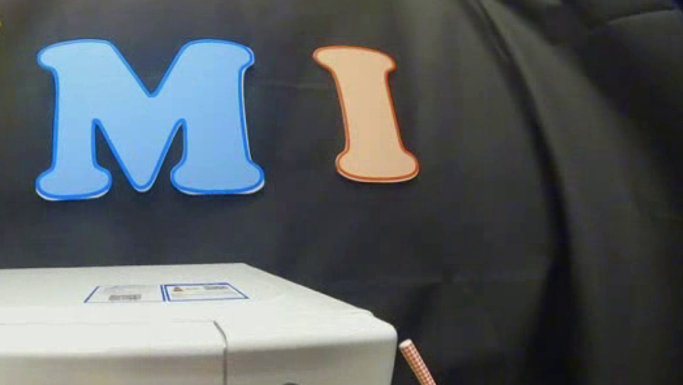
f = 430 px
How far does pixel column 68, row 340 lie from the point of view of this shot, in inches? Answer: 4.3in.
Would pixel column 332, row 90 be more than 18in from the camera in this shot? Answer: Yes.
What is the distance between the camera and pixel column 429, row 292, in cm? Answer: 68.3cm.
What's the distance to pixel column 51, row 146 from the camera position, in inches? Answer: 20.0in.
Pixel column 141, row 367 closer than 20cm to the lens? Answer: Yes.
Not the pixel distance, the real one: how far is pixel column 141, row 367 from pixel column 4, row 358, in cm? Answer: 4.8cm.
